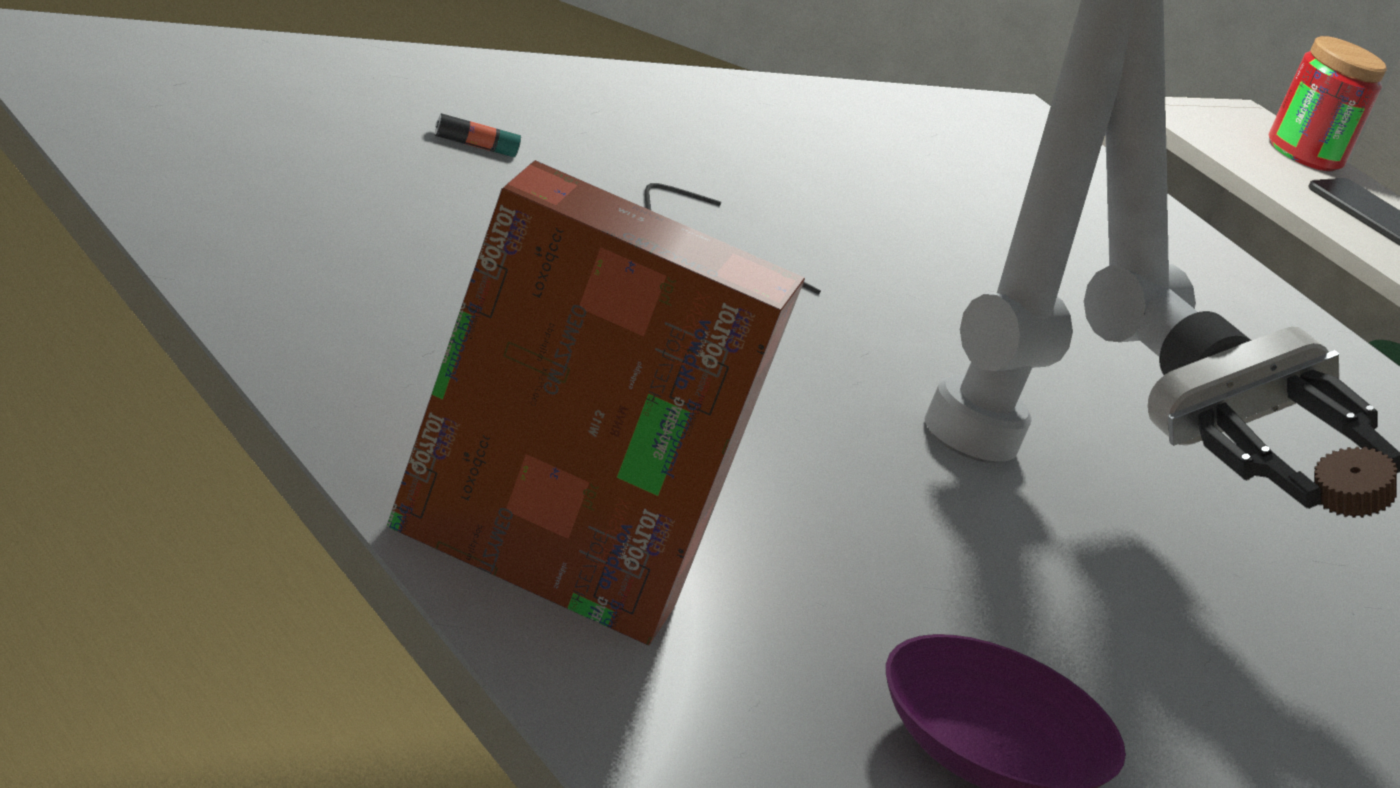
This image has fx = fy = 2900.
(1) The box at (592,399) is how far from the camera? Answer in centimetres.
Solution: 163 cm
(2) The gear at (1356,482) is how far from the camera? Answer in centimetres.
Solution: 184 cm
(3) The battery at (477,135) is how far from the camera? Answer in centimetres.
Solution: 224 cm
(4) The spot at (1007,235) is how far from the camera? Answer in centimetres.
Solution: 248 cm
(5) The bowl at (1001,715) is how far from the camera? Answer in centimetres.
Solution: 173 cm
